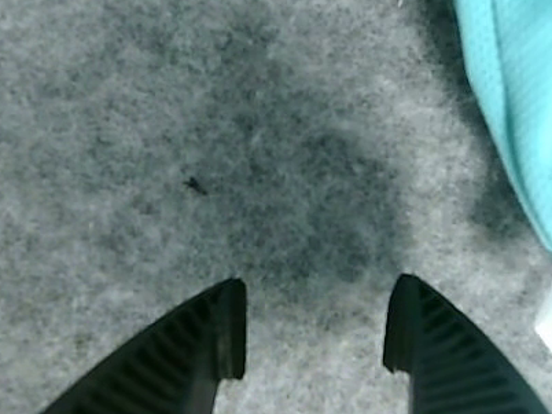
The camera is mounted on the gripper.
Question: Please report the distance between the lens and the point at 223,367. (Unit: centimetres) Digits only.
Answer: 11.5

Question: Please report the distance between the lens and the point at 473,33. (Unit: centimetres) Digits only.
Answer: 13.2

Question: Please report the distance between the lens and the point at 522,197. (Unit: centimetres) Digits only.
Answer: 13.7

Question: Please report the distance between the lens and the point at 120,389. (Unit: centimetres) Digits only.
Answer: 9.5

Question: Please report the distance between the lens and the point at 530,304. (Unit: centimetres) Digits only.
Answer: 13.9

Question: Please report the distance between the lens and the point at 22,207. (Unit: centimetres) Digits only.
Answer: 13.3

